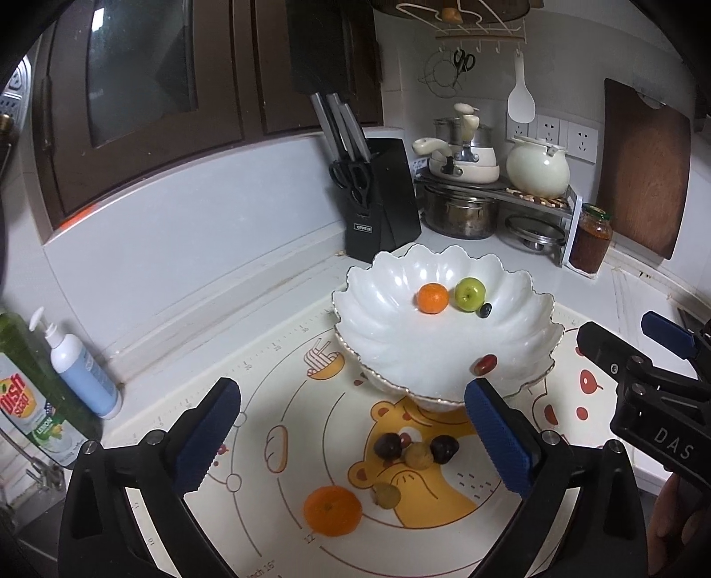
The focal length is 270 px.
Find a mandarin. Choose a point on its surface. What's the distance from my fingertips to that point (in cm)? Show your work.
Where the fingertips would meet: pixel (351, 373), depth ≈ 13.1 cm
Mandarin: pixel (432, 298), depth ≈ 36.4 cm
Ahead = object depth - fingertip depth = 36.4 - 13.1 = 23.3 cm
Right of the fingertips ≈ 11.0 cm
Down from the fingertips ≈ -4.0 cm
Total distance = sqrt(ahead^2 + right^2 + down^2) = sqrt(23.3^2 + 11.0^2 + (-4.0)^2) = 26.1 cm
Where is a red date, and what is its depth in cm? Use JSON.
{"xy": [485, 365], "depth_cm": 27.9}
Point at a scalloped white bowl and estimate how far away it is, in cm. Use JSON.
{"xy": [378, 329], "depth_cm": 36.1}
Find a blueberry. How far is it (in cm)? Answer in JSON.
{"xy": [485, 311], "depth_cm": 35.3}
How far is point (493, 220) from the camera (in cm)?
57.2
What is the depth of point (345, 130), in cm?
36.6
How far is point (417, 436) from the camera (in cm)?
24.7
